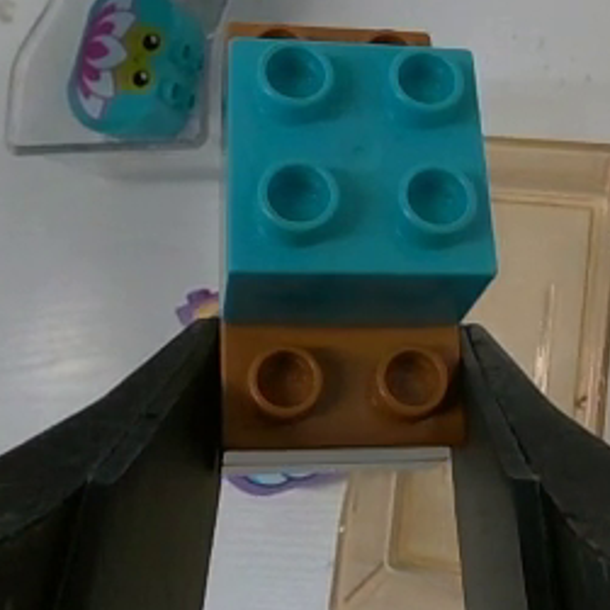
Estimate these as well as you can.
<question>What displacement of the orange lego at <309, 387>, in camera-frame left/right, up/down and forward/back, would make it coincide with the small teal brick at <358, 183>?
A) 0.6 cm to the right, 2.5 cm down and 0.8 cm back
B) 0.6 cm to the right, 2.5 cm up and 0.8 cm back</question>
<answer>B</answer>
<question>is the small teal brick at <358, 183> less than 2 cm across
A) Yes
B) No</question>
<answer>B</answer>
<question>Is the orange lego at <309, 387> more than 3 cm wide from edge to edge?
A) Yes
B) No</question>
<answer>B</answer>
